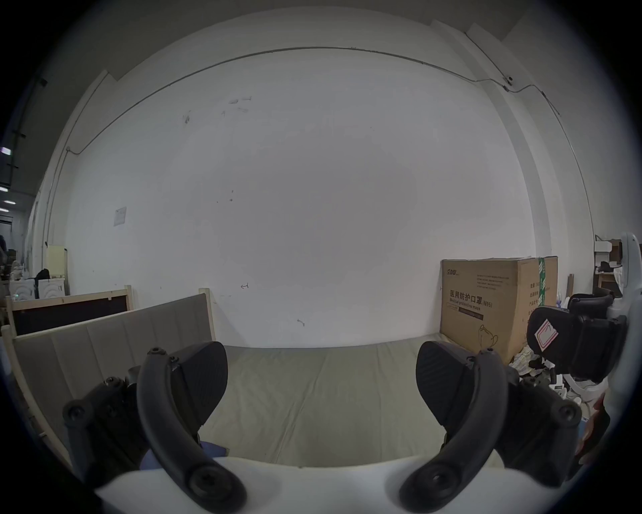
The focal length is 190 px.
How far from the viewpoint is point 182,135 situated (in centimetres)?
108.6

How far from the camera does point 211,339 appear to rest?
3.283 feet

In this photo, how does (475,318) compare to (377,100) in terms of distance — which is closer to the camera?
(475,318)

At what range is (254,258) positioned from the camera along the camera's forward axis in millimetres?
1075

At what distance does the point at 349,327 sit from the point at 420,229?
75.1 cm

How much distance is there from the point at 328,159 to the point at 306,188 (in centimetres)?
24.4

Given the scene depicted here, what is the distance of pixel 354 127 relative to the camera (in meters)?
1.090

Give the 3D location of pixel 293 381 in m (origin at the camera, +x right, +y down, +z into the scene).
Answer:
(-0.121, 0.533, 0.706)

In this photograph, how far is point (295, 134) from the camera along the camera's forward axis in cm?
108.9

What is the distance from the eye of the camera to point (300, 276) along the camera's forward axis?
3.528 ft

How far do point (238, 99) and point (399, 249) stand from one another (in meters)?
1.691

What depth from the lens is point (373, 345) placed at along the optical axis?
1037 millimetres

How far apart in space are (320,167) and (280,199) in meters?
0.318

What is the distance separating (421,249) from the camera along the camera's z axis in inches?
42.75

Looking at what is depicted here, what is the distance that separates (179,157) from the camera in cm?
108.3

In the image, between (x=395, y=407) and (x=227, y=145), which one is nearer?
(x=395, y=407)

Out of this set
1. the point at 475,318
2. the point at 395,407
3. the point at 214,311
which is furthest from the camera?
the point at 214,311

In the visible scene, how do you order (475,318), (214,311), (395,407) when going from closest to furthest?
(395,407) → (475,318) → (214,311)

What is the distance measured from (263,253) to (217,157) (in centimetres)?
78.0

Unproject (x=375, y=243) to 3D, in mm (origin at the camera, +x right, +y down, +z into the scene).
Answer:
(316, -85, 1082)

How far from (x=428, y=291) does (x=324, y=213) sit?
0.820m

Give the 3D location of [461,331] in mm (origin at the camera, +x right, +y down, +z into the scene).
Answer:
(807, 422, 852)
